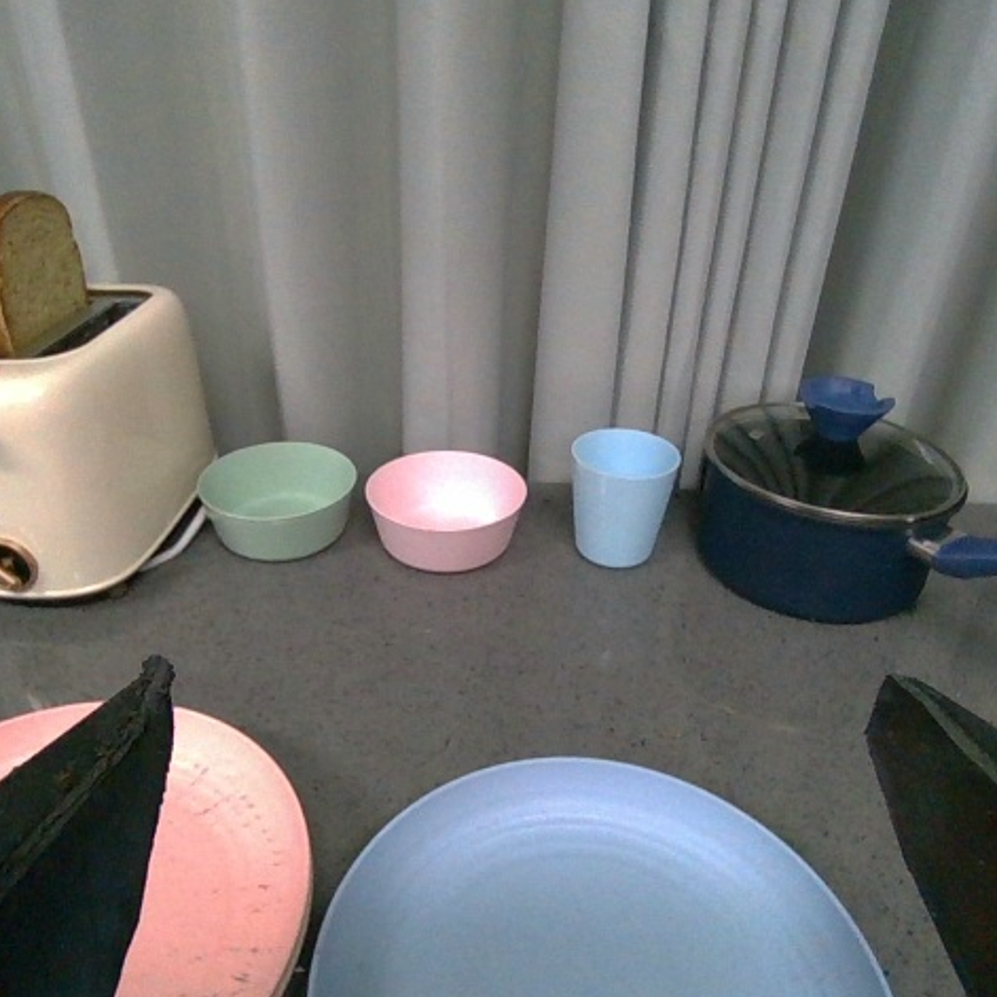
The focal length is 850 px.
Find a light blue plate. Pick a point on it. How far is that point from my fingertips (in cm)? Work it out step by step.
Where the fingertips would meet: at (511, 699), depth ≈ 10.0 cm
Light blue plate: at (593, 892), depth ≈ 38.4 cm
Ahead = object depth - fingertip depth = 38.4 - 10.0 = 28.4 cm
Right of the fingertips ≈ 6.0 cm
Down from the fingertips ≈ 15.3 cm
Straight-line distance = √(ahead² + right² + down²) = √(28.4² + 6.0² + 15.3²) = 32.8 cm
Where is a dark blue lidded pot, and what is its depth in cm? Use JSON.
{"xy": [826, 523], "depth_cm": 52.6}
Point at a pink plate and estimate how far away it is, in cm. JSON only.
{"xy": [223, 841], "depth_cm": 39.8}
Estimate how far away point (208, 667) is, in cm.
52.4
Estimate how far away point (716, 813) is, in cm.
40.0
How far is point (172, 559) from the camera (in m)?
0.623
